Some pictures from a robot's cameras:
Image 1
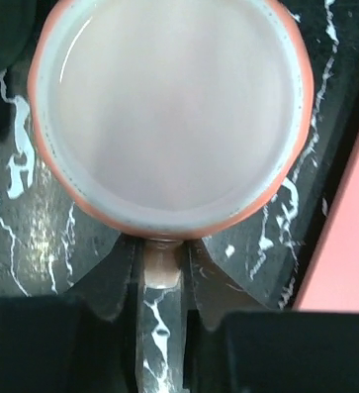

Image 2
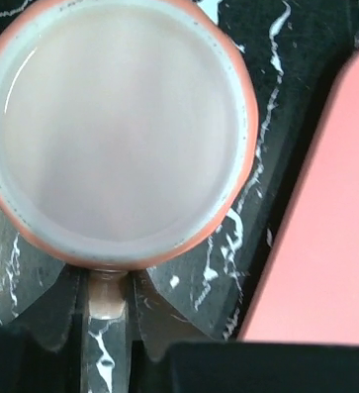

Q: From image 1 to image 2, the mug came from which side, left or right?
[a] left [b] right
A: b
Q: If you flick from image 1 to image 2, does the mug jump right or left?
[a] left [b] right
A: a
